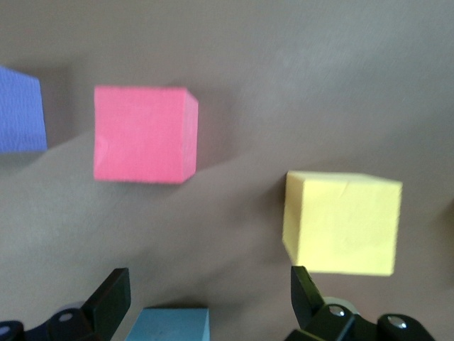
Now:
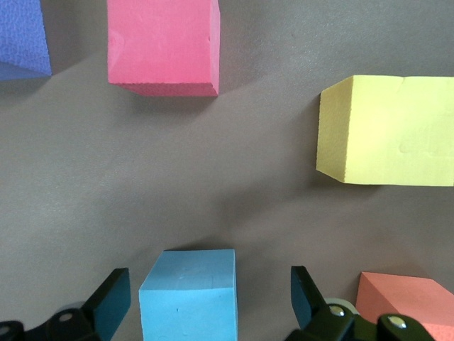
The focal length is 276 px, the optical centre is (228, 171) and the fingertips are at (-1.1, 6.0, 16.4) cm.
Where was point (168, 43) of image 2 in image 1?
[146, 148]
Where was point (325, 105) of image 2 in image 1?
[288, 188]
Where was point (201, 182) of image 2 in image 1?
[179, 248]
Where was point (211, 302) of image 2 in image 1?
out of view
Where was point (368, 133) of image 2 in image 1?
[317, 229]
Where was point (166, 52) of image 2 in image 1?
[143, 156]
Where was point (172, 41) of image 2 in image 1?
[149, 147]
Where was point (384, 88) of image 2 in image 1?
[330, 192]
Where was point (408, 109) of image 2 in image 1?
[351, 210]
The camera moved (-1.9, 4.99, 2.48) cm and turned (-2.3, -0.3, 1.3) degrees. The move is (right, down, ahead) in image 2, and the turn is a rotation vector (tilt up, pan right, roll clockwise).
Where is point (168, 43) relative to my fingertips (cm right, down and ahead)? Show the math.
Same point in image 1: (146, 148)
Lens distortion: small
With the camera's turn undone = (146, 148) rotated by (2.3, 0.3, -1.3) degrees = (147, 139)
Disparity in y = 139 - 43 = 96 px
Pixels from centre = 139 - 171 = -32 px
Depth = (focal length * move down - pixels from centre * move ahead) / disparity = (276 * 4.99 - (-32) * 2.48) / 96 = (1377.24 - (-79.36)) / 96 = 1456.6 / 96 = 15.2 cm
Right of the camera = (x - centre x) * depth / focal length = (168 - 228) * 15.2 / 276 = -3.3 cm
Down from the camera = (y - centre y) * depth / focal length = (43 - 171) * 15.2 / 276 = -7.0 cm
Offset = (right, down, depth) - fingertips = (-3.3, -7.0, 15.2) - (-1.1, 6.0, 16.4) = (-2.2, -13.0, -1.2) cm
Between the fingers? no
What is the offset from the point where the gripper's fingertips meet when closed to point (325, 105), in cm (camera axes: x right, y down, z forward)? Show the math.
Same point in image 1: (288, 188)
Lens distortion: small
With the camera's turn undone = (288, 188) rotated by (2.3, 0.3, -1.3) degrees = (290, 176)
Disparity in y = 176 - 105 = 71 px
Pixels from centre = 176 - 171 = 5 px
Depth = (focal length * move down - pixels from centre * move ahead) / disparity = (276 * 4.99 - 5 * 2.48) / 71 = (1377.24 - 12.4) / 71 = 1364.84 / 71 = 19.2 cm
Right of the camera = (x - centre x) * depth / focal length = (325 - 228) * 19.2 / 276 = 6.7 cm
Down from the camera = (y - centre y) * depth / focal length = (105 - 171) * 19.2 / 276 = -4.6 cm
Offset = (right, down, depth) - fingertips = (6.7, -4.6, 19.2) - (-1.1, 6.0, 16.4) = (7.8, -10.6, 2.8) cm
Between the fingers? no
